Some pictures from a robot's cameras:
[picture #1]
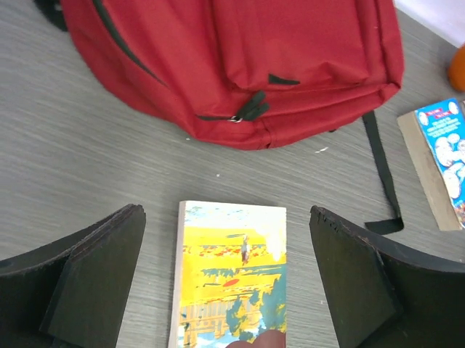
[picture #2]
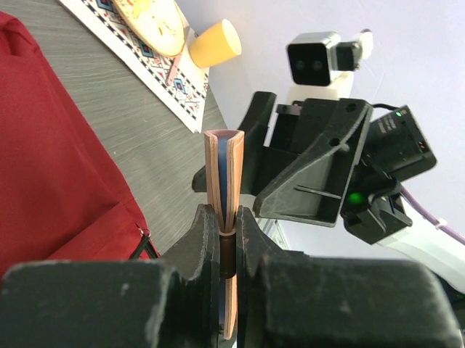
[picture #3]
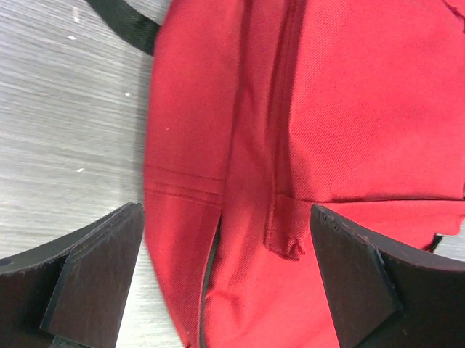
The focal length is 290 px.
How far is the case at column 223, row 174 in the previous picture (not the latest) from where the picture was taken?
12.3 centimeters

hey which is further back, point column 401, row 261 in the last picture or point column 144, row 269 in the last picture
point column 144, row 269 in the last picture

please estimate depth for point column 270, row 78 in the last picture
19.9 centimeters

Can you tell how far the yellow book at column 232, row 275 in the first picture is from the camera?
29.6 centimeters

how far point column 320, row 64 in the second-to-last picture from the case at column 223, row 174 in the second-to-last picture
17.9 centimeters

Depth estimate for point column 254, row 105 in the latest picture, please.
20.7 centimeters

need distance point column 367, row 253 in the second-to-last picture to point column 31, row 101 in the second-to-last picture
80.7 centimeters

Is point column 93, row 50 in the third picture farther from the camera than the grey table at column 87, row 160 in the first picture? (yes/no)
no

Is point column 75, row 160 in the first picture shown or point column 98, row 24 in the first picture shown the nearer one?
point column 98, row 24 in the first picture shown

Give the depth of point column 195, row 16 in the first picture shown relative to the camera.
32.2 centimeters

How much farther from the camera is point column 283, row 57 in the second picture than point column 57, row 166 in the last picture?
44.6 centimeters

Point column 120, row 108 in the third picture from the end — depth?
31.4 centimeters

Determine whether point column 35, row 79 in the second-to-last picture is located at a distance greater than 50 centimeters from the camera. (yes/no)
no

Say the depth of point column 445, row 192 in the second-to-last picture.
65.2 centimeters

